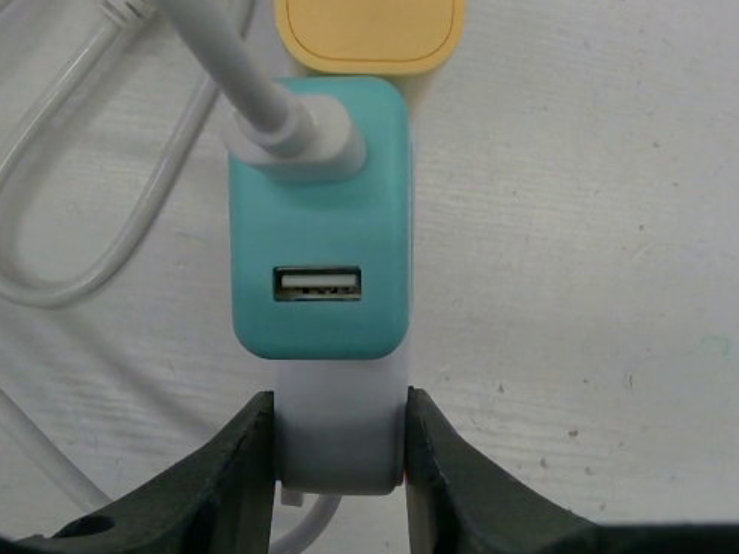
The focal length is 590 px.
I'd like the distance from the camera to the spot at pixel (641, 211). 8.5 inches
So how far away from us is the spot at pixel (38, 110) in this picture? 7.7 inches
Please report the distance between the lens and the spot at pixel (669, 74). 8.5 inches
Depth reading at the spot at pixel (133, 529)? 2.8 inches
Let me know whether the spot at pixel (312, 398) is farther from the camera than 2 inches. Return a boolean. True
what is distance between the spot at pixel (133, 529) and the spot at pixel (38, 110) 6.7 inches
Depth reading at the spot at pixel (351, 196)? 4.1 inches
